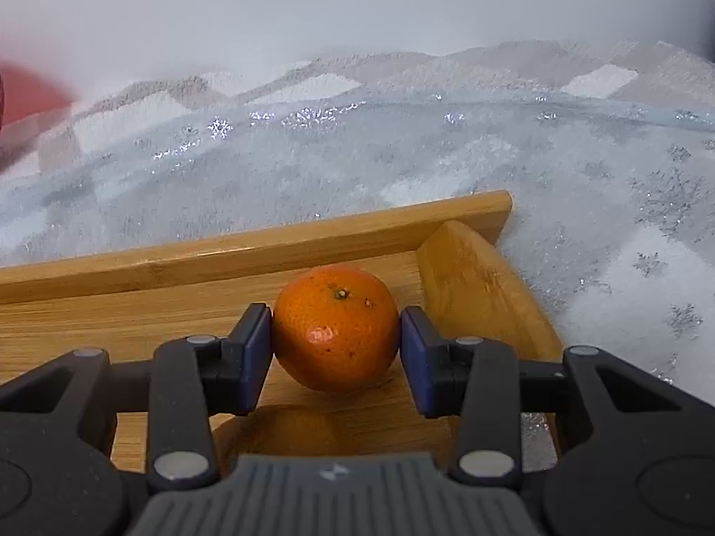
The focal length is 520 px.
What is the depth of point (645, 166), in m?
0.259
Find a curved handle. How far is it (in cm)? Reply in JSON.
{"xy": [483, 289], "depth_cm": 17.3}
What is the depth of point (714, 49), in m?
0.454
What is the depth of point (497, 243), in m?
0.233
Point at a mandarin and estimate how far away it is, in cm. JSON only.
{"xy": [336, 338], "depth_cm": 13.2}
